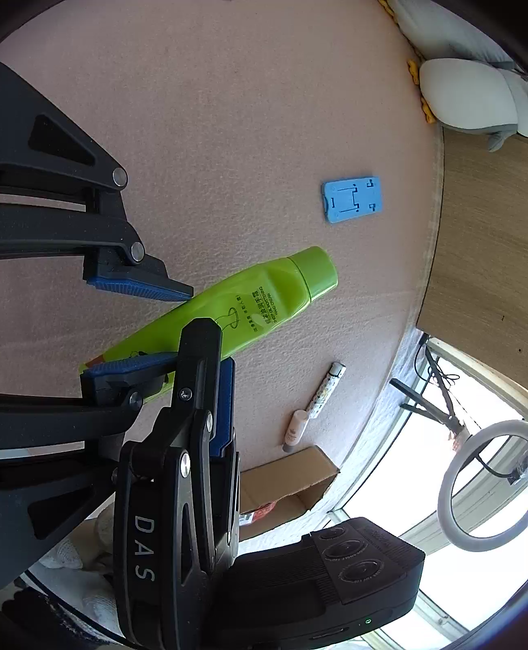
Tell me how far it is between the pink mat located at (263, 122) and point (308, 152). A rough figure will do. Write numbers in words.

five centimetres

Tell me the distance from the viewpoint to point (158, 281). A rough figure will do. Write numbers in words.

nine centimetres

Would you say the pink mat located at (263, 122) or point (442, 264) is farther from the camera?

point (442, 264)

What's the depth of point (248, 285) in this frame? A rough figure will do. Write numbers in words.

twelve centimetres

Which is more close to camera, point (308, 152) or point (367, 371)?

point (308, 152)

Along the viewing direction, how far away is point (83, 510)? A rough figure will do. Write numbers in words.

four centimetres

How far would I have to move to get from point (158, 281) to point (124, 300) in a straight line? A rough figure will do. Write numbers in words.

eight centimetres

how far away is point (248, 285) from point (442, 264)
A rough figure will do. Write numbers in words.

thirty-eight centimetres

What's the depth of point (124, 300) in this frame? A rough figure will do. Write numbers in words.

fifteen centimetres

